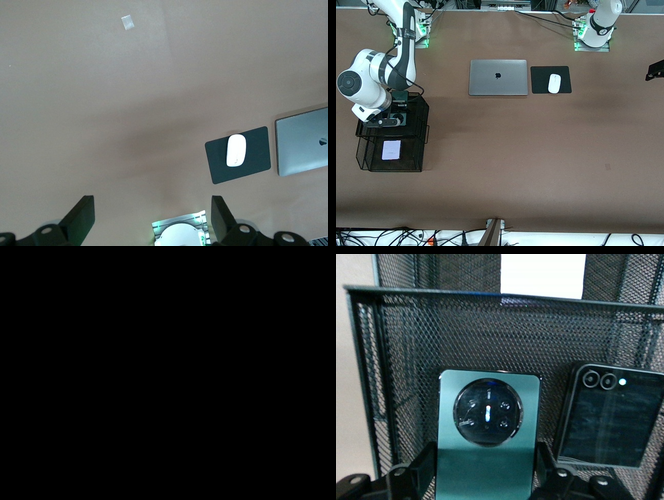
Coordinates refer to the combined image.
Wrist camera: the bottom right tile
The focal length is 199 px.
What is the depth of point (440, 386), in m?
0.14
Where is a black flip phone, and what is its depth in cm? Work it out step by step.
Pixel: (610, 415)
Edge pixels: (562, 408), (653, 425)
Apparent span = sqrt((653 - 562)^2 + (425 - 408)^2) = 93 px
Real span ≈ 7.4 cm
Distance from the camera = focal length * real span / apparent span = 199 * 7.4 / 93 = 15.8 cm
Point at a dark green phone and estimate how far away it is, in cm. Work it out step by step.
Pixel: (487, 450)
Edge pixels: (438, 434), (535, 438)
Apparent span = sqrt((535 - 438)^2 + (438 - 434)^2) = 97 px
Real span ≈ 6.8 cm
Distance from the camera = focal length * real span / apparent span = 199 * 6.8 / 97 = 14.0 cm
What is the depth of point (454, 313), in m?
0.26
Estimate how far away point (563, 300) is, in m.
0.11
